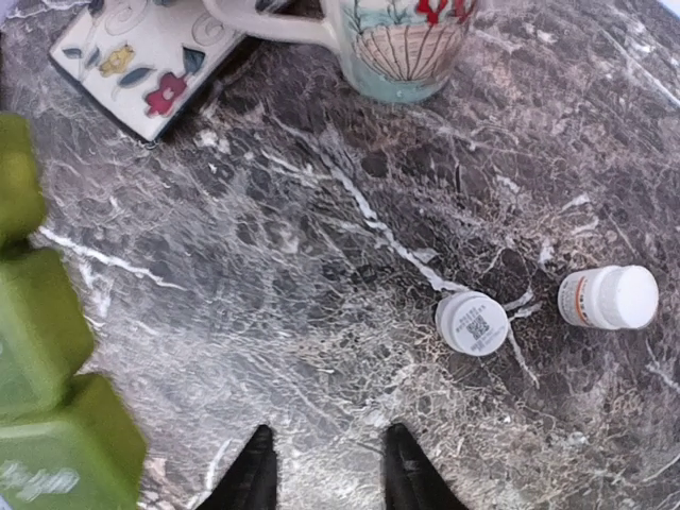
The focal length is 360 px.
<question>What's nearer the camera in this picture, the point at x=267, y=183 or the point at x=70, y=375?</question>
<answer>the point at x=70, y=375</answer>
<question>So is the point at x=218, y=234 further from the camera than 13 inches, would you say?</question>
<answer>no</answer>
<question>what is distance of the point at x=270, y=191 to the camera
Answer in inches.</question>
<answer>8.4 inches</answer>
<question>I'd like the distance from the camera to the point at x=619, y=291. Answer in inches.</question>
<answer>5.0 inches</answer>
